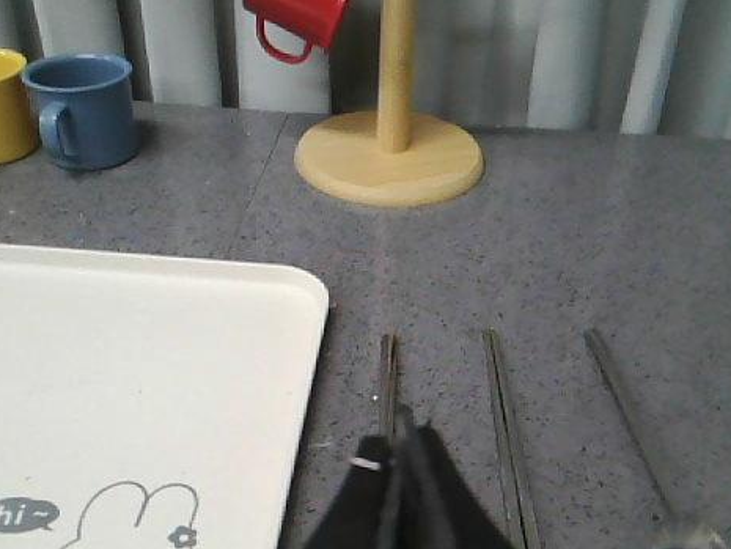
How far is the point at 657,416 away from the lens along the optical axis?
1.289ft

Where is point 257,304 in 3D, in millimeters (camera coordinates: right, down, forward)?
(-64, 18, 455)

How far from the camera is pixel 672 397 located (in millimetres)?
404

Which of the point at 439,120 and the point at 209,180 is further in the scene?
the point at 439,120

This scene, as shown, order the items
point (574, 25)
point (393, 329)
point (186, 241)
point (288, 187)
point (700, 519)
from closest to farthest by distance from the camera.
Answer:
point (700, 519) → point (393, 329) → point (186, 241) → point (288, 187) → point (574, 25)

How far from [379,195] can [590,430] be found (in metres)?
0.241

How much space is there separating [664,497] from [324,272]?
236 millimetres

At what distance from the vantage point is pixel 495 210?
55.9 centimetres

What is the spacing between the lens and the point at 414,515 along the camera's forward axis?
0.293 feet

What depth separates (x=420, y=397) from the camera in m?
0.400

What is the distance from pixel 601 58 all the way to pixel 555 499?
43.6cm

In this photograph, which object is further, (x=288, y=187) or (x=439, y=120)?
(x=439, y=120)

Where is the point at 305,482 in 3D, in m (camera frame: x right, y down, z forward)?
(-0.027, 0.095, 0.353)

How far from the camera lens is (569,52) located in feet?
2.101

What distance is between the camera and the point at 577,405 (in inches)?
15.68

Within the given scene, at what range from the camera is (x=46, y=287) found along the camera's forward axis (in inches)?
18.24

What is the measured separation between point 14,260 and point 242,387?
18.0 cm

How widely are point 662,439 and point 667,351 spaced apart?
0.070 metres

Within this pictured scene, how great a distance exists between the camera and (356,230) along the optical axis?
1.744ft

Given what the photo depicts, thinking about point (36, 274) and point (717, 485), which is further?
point (36, 274)

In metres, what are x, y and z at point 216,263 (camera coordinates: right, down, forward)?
(-0.090, -0.007, 0.468)

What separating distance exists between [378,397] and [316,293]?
0.083 metres

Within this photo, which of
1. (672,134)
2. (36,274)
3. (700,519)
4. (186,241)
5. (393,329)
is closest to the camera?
(700,519)
